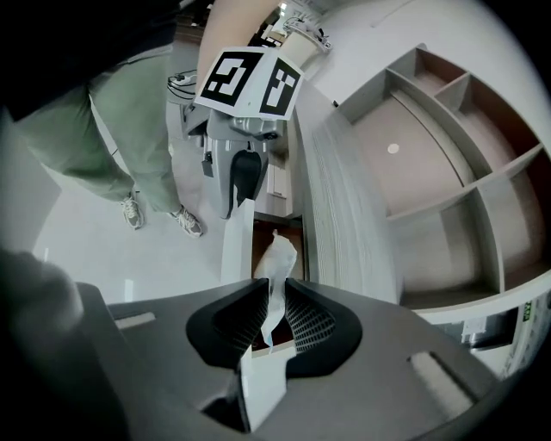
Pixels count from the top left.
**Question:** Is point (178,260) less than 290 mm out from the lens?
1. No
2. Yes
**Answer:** 1

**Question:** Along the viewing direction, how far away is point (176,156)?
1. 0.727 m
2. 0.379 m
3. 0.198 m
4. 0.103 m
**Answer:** 1

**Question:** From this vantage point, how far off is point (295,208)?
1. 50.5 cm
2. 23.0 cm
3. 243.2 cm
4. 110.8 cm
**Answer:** 2

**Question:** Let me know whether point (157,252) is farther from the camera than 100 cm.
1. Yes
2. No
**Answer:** 2

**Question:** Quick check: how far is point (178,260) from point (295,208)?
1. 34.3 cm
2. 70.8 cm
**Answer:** 2

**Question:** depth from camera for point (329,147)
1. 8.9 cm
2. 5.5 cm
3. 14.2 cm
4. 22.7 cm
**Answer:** 4

